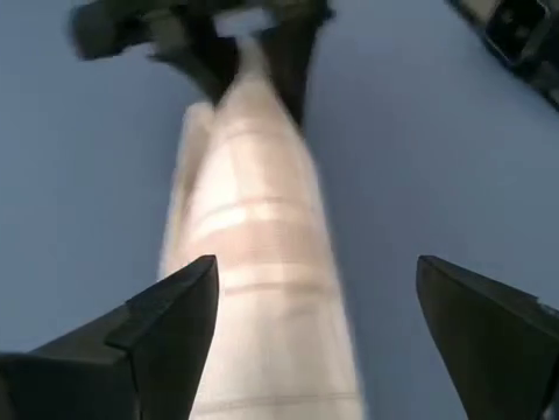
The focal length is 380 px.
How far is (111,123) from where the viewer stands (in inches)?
11.23

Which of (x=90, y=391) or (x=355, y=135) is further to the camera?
(x=355, y=135)

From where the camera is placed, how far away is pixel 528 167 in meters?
0.27

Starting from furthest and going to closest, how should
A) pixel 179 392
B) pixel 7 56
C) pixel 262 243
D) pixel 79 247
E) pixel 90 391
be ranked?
pixel 7 56, pixel 79 247, pixel 262 243, pixel 179 392, pixel 90 391

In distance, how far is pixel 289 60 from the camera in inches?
8.21

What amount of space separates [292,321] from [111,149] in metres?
0.19

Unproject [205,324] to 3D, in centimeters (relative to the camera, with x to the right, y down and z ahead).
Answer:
(-1.8, 2.8, 9.2)

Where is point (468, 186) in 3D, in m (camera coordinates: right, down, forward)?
(0.130, -0.016, 0.257)

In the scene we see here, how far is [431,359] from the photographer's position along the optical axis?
20.3 centimetres

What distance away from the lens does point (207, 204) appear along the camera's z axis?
7.38 inches

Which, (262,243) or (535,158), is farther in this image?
(535,158)

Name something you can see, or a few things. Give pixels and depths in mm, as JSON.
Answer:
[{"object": "roll", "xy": [259, 268], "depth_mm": 168}]

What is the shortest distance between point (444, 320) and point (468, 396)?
17mm

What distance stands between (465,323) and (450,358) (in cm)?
1.3

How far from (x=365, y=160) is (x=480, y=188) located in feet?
0.27

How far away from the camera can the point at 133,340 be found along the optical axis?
61mm

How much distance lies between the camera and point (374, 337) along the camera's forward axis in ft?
0.68

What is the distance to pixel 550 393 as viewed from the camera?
0.06 m
